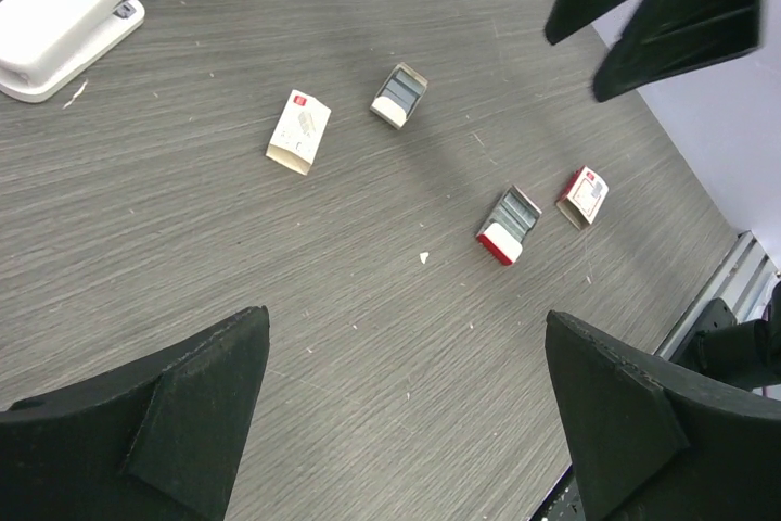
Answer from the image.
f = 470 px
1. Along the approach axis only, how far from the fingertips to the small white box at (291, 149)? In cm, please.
17.5
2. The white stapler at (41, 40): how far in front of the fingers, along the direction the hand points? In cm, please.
15.8
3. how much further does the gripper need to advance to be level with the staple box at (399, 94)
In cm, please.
27.8
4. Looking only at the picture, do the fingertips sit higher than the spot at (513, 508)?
yes
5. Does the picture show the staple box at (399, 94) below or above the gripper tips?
above
